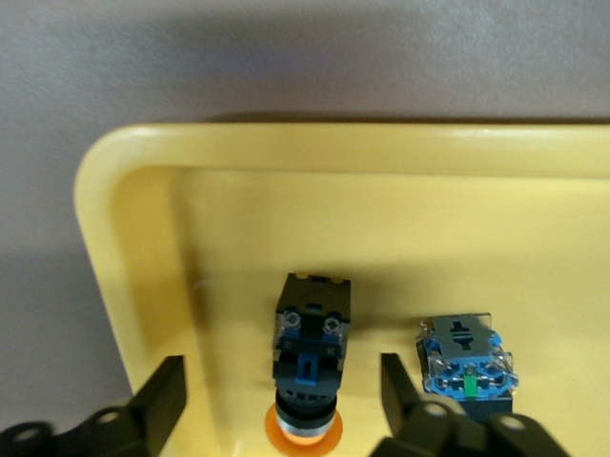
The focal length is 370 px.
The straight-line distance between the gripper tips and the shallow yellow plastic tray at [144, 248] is 8.0 cm.
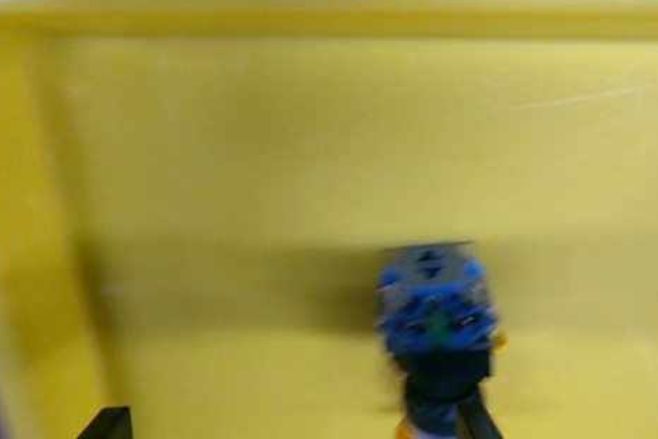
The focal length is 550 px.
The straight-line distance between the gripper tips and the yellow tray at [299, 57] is 10.8 cm.
